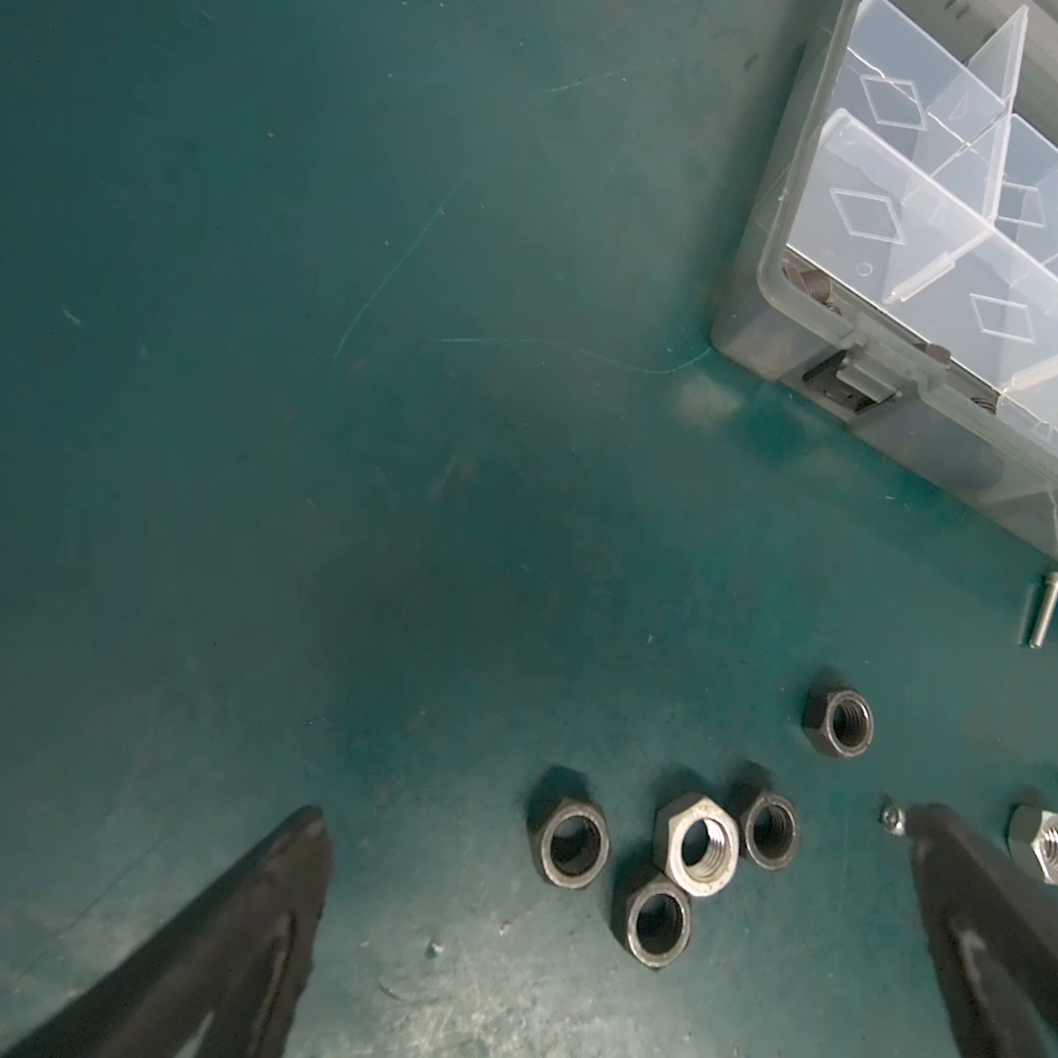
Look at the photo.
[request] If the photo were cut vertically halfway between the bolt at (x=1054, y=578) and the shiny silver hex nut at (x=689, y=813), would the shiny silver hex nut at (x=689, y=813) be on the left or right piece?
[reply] left
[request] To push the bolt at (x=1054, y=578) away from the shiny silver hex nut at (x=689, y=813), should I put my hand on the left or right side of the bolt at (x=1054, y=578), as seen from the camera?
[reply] left
